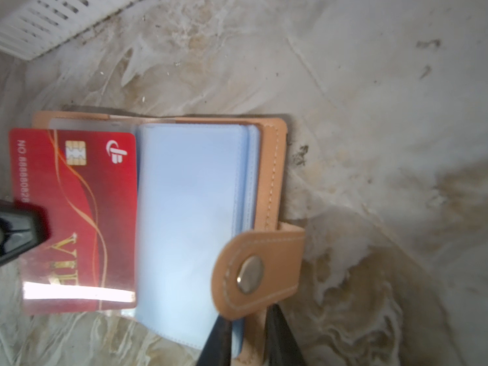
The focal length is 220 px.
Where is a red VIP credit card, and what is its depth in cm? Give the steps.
Location: (77, 201)
Edges: (72, 131), (78, 311)
Size in pixels = sqrt((78 - 72)^2 + (311 - 131)^2) = 180 px
Actual size ≈ 8.6 cm
Distance from the camera = focal length * actual size / size in pixels = 220 * 8.6 / 180 = 10.5 cm
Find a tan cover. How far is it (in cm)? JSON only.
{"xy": [274, 166], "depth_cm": 9.3}
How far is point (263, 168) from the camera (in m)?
0.094
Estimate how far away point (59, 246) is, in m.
0.110
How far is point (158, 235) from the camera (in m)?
0.108
